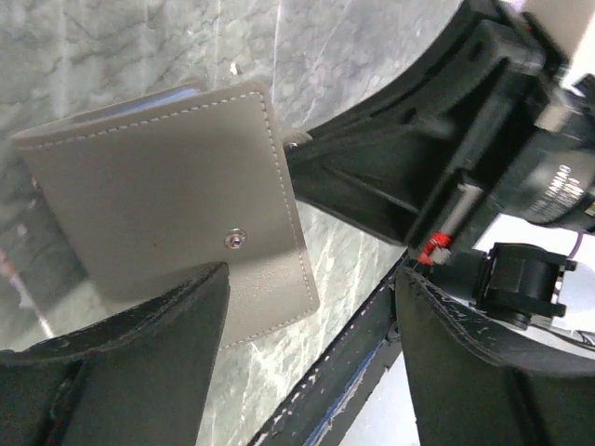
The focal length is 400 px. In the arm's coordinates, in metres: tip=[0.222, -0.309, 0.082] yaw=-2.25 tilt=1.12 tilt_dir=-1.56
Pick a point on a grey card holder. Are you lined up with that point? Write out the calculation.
Grey card holder: pixel (159, 169)
Going straight down, the gripper lands at: (283, 265)
Gap right in the image: about -0.036 m
Gap up in the image: about 0.039 m
Image right, in the arm's axes = (cos(yaw), sin(yaw)) = (cos(-2.25), sin(-2.25)) = (-0.628, -0.778)
Image up, in the arm's axes = (-sin(yaw), cos(yaw)) = (0.778, -0.628)
Move = gap right * image right + gap up * image up = -0.036 * (-0.628, -0.778) + 0.039 * (0.778, -0.628) = (0.053, 0.004) m
Target = tip + move = (0.222, -0.309) + (0.053, 0.004) = (0.275, -0.305) m
Length of the move = sqrt(0.053^2 + 0.004^2) = 0.053 m
Lined up (within 0.02 m)? 0.053 >= 0.02, so no
